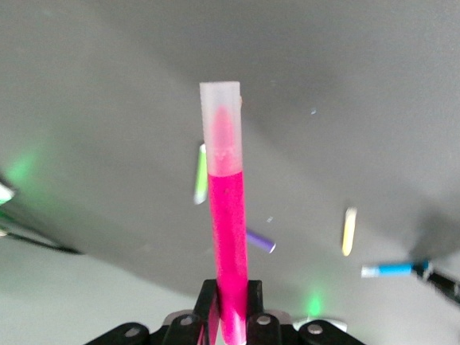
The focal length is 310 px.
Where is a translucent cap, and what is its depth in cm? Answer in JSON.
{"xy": [221, 103], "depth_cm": 11.7}
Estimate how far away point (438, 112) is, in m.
0.33
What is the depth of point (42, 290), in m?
0.85
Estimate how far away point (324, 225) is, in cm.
53.3
